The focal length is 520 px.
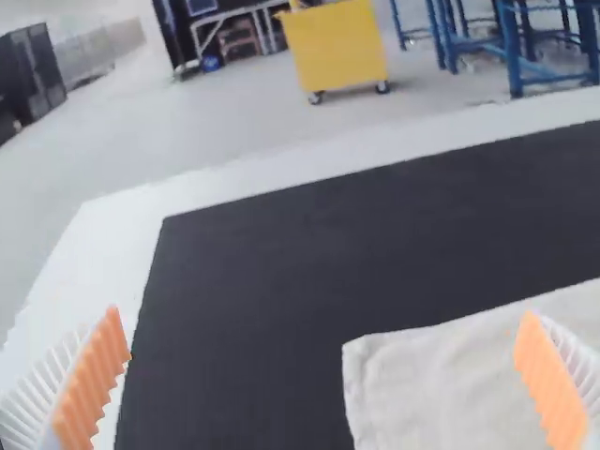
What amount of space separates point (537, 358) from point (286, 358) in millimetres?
416

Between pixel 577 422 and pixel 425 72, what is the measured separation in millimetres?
3965

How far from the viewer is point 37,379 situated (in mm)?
90

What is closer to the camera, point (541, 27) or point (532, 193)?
point (532, 193)

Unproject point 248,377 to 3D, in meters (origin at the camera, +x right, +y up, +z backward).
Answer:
(-0.074, -0.141, -0.491)

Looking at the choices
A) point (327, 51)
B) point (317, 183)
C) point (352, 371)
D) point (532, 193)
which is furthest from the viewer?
point (327, 51)

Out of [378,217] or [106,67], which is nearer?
[378,217]

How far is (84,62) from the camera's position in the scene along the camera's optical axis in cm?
687.9

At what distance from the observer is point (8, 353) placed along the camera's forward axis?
0.594 meters

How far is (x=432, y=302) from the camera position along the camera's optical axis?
0.540 meters

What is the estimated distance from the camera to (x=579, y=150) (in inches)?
30.54

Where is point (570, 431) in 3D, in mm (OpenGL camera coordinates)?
(50, -40, -87)

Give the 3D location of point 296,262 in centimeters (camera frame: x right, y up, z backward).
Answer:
(-3.4, -3.6, -65.4)

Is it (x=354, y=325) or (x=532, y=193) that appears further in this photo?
(x=532, y=193)

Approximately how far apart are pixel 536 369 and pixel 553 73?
324.0 centimetres

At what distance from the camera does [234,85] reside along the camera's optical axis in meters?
4.670

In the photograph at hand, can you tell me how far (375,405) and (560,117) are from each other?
77.2 centimetres

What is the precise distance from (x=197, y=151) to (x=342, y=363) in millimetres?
2925

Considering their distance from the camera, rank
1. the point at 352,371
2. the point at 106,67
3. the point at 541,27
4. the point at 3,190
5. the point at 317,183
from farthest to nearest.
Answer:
the point at 106,67 > the point at 541,27 > the point at 3,190 > the point at 317,183 > the point at 352,371

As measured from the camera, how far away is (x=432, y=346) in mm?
480

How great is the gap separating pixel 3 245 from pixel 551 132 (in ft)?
10.034

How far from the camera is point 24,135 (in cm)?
562.1

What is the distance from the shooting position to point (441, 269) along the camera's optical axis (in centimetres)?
58.5
